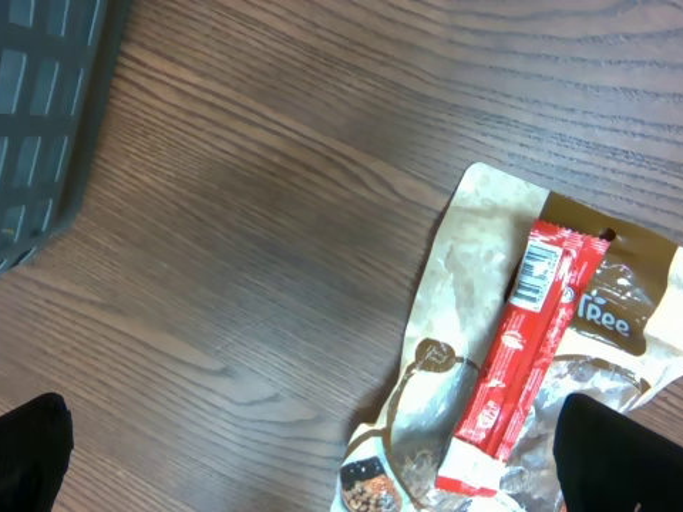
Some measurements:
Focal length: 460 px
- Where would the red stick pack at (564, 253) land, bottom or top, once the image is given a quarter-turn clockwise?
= bottom
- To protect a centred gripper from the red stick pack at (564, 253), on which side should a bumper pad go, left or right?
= right
